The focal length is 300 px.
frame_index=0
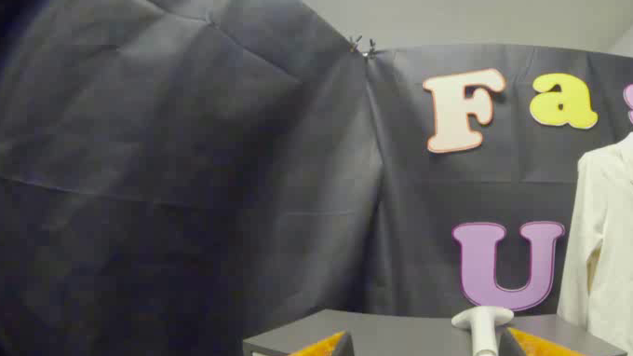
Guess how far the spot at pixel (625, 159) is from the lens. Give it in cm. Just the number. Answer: 34.7
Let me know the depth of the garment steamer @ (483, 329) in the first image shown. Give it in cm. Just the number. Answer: 29.8
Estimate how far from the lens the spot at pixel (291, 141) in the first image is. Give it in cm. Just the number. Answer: 71.9
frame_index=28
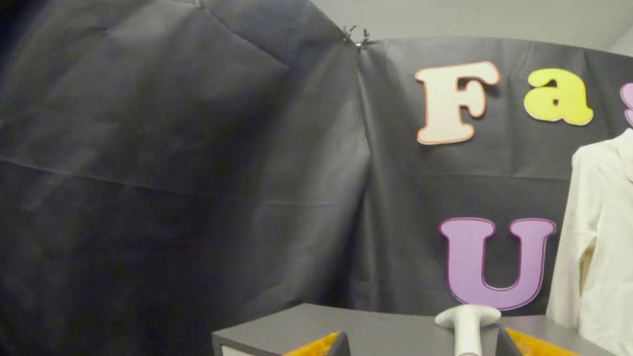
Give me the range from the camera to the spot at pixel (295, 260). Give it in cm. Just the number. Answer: 64.1
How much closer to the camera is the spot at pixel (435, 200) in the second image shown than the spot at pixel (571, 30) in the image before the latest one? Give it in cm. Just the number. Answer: 79.7
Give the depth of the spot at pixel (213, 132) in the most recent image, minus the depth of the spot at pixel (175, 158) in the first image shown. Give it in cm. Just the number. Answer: 7.9
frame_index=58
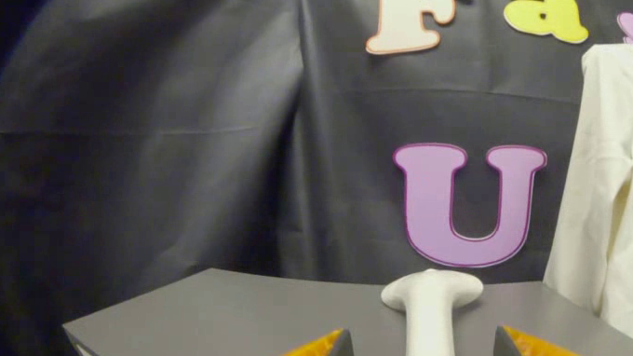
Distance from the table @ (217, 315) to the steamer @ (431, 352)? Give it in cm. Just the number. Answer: 22.6
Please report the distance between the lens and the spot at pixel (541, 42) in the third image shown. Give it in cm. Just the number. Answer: 52.0
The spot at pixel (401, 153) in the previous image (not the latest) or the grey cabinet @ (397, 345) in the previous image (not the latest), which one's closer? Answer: grey cabinet @ (397, 345) in the previous image (not the latest)
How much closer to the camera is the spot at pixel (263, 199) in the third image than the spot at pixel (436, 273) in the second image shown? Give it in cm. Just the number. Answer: 19.1
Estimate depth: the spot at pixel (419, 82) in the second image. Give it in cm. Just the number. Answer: 92.0
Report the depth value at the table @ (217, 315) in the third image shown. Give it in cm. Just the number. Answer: 27.9
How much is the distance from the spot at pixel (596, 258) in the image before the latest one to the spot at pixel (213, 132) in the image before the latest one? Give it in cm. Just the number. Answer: 69.9
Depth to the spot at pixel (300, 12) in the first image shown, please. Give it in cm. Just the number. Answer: 74.7
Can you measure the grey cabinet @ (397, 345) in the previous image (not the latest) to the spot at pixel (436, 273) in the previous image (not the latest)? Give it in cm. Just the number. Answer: 47.8
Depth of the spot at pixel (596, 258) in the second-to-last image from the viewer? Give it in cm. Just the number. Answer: 30.2
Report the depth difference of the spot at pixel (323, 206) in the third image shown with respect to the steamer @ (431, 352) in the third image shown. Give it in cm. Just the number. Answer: 51.4
